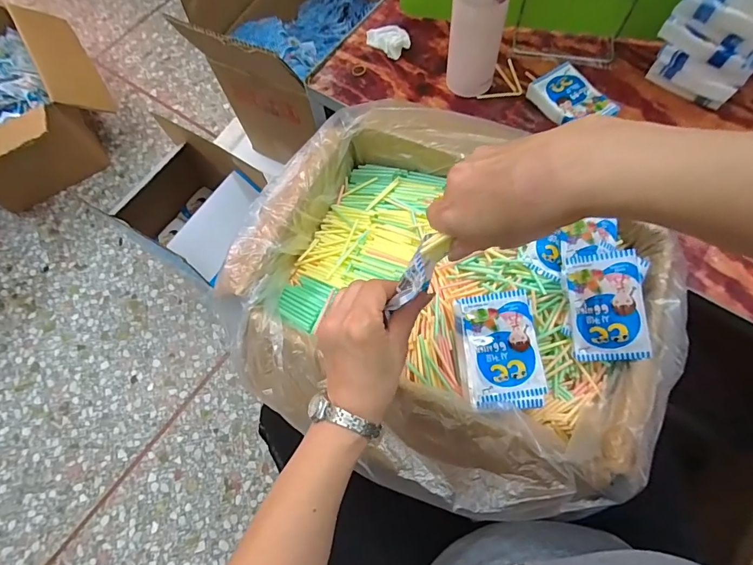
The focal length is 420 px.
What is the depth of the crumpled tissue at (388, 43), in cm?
65.7
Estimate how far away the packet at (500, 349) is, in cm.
42.2
